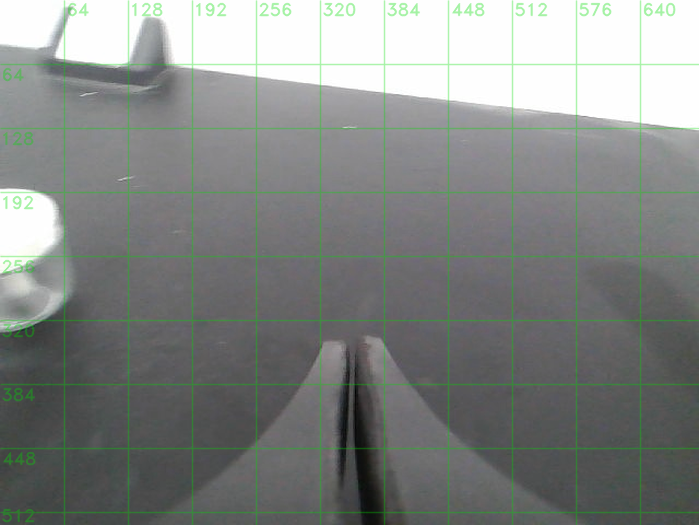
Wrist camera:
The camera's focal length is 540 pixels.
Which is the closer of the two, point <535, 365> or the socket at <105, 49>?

point <535, 365>

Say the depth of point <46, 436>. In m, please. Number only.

0.337

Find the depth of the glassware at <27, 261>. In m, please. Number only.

0.363

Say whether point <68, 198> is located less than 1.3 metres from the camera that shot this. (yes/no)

Yes

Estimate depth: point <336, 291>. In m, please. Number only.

0.462

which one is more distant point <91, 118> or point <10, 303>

point <91, 118>

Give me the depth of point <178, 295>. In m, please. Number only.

0.441

